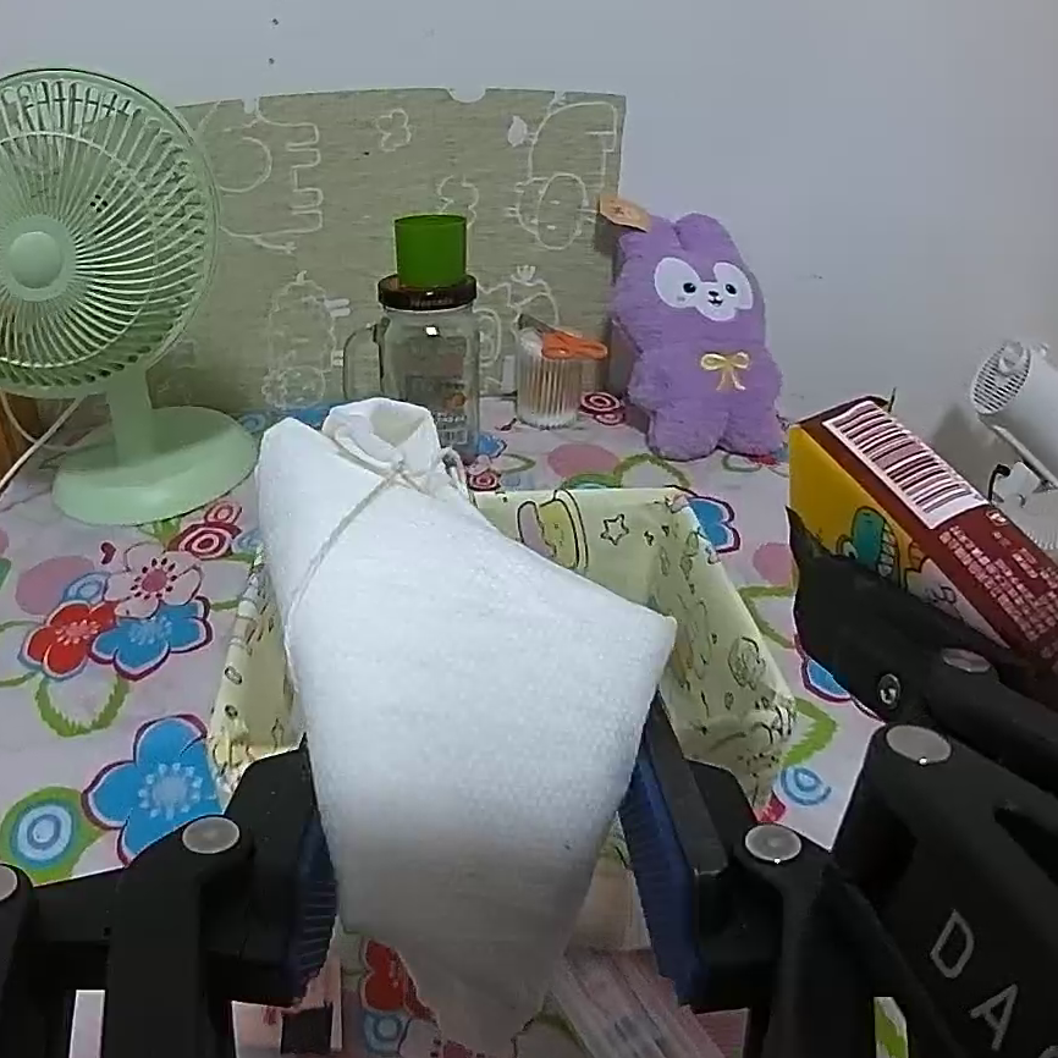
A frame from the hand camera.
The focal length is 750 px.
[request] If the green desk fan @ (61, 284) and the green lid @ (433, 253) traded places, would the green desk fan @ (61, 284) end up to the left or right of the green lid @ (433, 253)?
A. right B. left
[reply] A
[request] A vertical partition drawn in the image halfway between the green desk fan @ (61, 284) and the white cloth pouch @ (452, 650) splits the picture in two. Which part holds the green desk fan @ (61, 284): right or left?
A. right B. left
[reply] B
